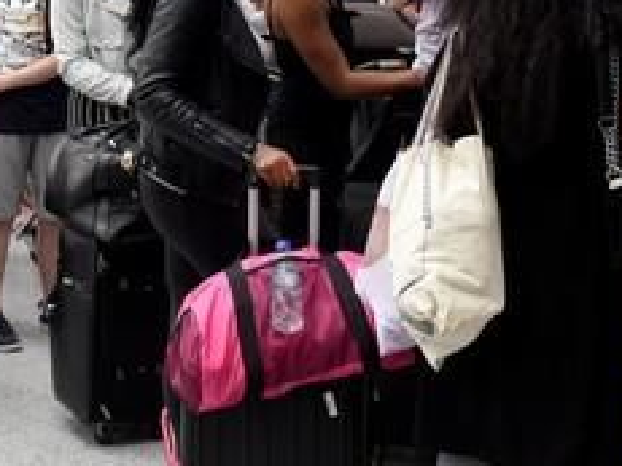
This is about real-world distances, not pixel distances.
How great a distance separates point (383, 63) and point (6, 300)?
252cm

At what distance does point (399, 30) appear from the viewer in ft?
15.3

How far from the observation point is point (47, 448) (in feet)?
14.9

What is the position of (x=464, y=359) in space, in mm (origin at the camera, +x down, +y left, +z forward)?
(226, -275, 2961)

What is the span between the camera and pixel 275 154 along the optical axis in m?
3.37

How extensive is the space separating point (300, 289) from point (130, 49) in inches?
48.7

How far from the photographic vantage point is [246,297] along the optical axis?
3.16m

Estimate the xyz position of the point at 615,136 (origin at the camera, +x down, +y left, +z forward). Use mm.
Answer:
(-166, -523, 2822)

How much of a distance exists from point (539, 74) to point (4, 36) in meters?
2.94

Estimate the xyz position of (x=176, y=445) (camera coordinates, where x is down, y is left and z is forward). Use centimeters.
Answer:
(46, 29, 364)

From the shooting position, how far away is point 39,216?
5.74 meters

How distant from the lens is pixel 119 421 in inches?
179

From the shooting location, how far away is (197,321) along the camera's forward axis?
10.5 ft

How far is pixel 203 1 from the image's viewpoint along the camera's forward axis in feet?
11.7

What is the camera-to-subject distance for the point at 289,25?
3.74 meters
